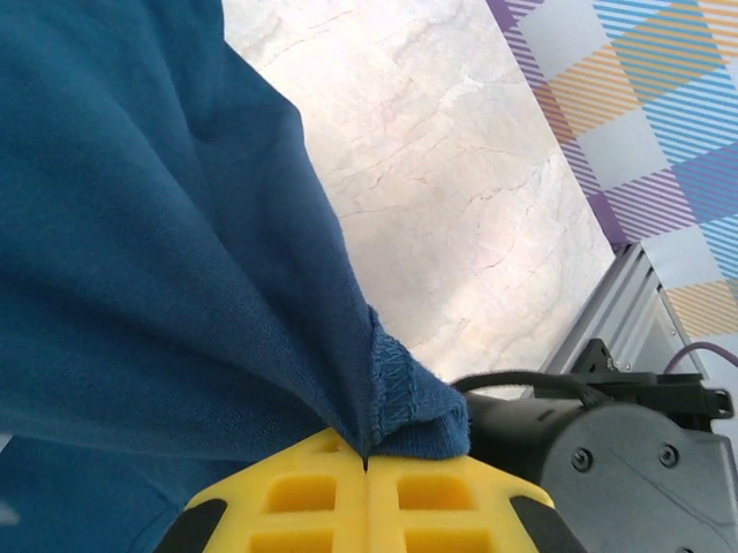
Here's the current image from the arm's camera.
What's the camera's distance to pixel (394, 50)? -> 43.2 cm
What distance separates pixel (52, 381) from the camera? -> 14.1 cm
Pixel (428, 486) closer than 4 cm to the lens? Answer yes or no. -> No
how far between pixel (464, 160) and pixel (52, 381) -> 40.3 cm
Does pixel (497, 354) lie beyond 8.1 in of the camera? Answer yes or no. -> Yes
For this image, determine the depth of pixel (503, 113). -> 51.5 cm
